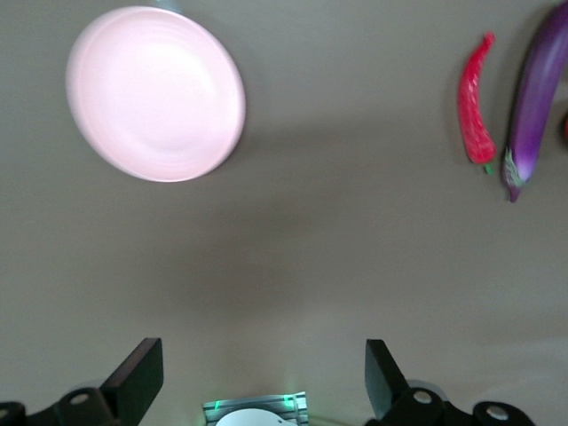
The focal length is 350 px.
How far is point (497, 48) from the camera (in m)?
0.419
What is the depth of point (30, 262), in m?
0.516
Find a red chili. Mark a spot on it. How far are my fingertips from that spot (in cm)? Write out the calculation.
Where the fingertips would meet: pixel (265, 346), depth ≈ 16.4 cm
Red chili: pixel (474, 106), depth ≈ 43.7 cm
Forward = object depth - fingertip depth = 43.7 - 16.4 = 27.3 cm
Right of the fingertips ≈ 25.1 cm
Down from the fingertips ≈ -20.4 cm
Distance = sqrt(forward^2 + right^2 + down^2) = sqrt(27.3^2 + 25.1^2 + (-20.4)^2) = 42.3 cm
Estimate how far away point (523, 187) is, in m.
0.501
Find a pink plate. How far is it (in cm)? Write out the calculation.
Location: (155, 94)
Edge pixels: (97, 152), (212, 36)
Size in the image = sqrt((212 - 97)^2 + (152 - 36)^2) = 163 px
Physical size ≈ 20.1 cm
Distance = focal length * physical size / size in the image = 350 * 20.1 / 163 = 43.2 cm
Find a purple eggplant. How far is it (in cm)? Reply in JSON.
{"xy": [534, 98], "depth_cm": 42.0}
